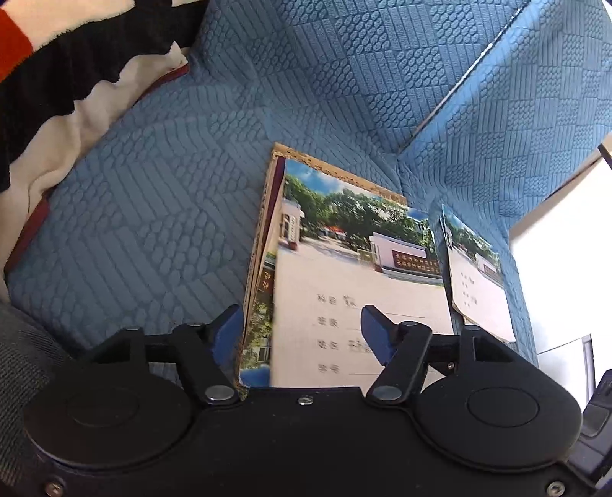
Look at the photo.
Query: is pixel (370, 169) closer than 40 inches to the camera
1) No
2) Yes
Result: 2
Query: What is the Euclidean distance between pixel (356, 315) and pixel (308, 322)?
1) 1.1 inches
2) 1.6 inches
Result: 2
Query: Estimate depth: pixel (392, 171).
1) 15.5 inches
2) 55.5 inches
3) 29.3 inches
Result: 1
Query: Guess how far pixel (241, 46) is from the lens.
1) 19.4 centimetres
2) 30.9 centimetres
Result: 2
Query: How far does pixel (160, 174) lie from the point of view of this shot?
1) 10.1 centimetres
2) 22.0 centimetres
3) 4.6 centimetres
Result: 2
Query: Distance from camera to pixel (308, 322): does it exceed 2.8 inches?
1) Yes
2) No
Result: 1
